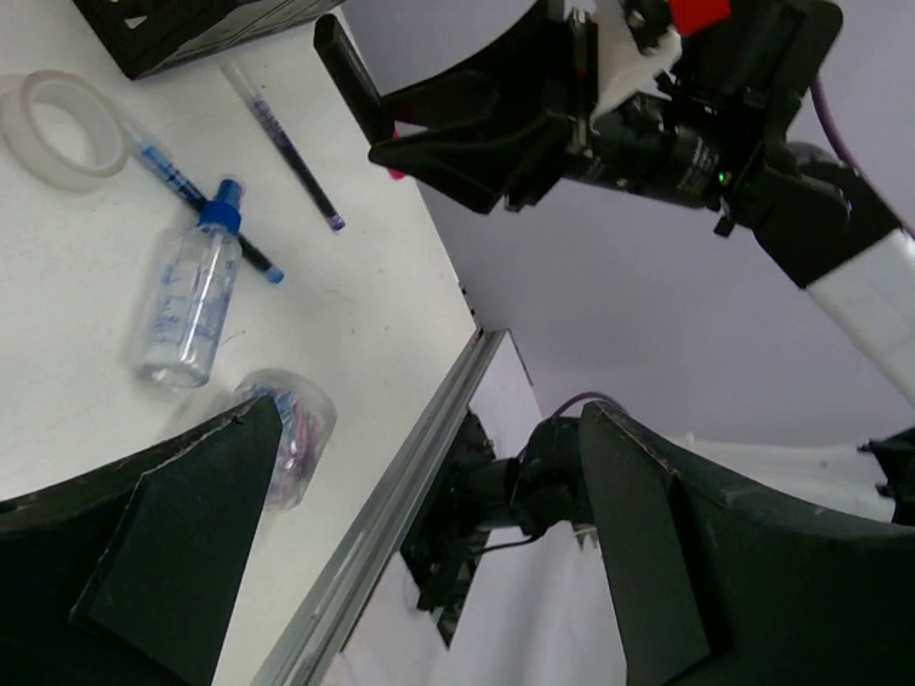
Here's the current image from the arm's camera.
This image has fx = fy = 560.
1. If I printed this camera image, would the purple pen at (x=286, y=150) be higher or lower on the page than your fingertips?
higher
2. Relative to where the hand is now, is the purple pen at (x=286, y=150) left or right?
left
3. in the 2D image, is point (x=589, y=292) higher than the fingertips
yes
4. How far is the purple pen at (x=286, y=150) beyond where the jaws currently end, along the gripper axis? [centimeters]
30.0
